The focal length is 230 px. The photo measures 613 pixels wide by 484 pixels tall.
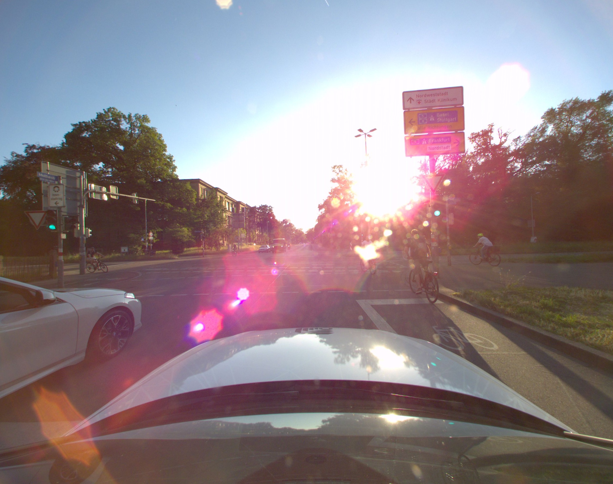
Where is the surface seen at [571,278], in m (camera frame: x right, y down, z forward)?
(8.38, 1.19, 7.38)

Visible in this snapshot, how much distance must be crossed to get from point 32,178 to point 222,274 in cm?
5187

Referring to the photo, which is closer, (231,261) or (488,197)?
(231,261)

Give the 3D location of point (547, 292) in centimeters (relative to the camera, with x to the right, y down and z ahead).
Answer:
(542, 118, 526)

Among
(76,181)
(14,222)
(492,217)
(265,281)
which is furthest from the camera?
(14,222)

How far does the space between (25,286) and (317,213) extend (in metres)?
54.0

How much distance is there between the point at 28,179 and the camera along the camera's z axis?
38333mm

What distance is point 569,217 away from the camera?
1371 inches

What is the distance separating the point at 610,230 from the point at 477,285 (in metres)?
51.2

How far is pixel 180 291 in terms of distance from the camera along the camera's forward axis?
7.75 m

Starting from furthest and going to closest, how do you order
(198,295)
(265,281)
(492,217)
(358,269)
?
(492,217) → (358,269) → (265,281) → (198,295)

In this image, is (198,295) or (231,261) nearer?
(198,295)

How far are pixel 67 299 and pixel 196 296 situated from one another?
433 cm

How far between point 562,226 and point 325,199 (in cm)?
4048

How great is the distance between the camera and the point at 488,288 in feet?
19.1

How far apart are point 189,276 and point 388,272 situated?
397 inches

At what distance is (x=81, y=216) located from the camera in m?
14.3

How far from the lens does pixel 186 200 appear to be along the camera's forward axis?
4443cm

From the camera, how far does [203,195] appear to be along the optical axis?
45227 millimetres

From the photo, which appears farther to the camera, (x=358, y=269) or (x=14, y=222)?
(x=14, y=222)

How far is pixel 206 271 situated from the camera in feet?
45.0

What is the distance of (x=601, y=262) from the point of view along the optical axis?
1121 centimetres

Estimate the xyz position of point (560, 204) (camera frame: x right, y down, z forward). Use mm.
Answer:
(36139, -5252, 33251)
